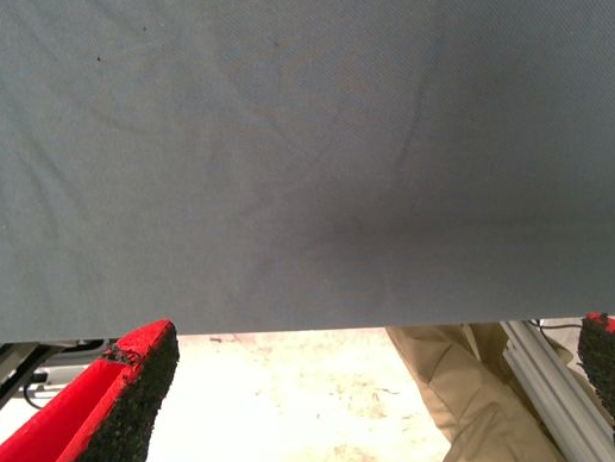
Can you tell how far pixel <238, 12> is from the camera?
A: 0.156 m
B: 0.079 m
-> A: 0.156 m
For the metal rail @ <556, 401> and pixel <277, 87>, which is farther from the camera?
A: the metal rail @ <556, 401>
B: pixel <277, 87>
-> A: the metal rail @ <556, 401>
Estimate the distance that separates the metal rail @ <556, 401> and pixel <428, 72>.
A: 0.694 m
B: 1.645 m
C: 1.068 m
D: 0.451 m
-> A: 0.694 m
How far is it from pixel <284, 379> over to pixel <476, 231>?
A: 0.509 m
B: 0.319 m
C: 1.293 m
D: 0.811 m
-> C: 1.293 m
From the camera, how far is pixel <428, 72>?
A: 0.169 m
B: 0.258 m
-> A: 0.169 m
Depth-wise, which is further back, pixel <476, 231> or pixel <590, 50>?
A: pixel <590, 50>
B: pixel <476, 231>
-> B: pixel <476, 231>
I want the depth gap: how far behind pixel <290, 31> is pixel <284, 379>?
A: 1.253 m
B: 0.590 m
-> A: 1.253 m
